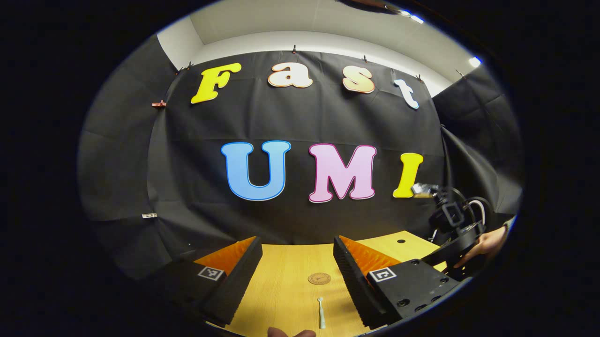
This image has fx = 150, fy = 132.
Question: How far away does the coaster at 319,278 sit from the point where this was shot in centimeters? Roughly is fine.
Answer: approximately 45 cm

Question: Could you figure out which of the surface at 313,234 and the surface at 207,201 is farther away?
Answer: the surface at 313,234

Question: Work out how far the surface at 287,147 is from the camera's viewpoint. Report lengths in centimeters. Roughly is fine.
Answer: approximately 68 cm

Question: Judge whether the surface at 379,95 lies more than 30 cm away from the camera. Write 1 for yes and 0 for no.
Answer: 1

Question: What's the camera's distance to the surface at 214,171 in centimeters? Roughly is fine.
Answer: approximately 66 cm

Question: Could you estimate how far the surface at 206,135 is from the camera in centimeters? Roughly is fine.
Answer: approximately 64 cm

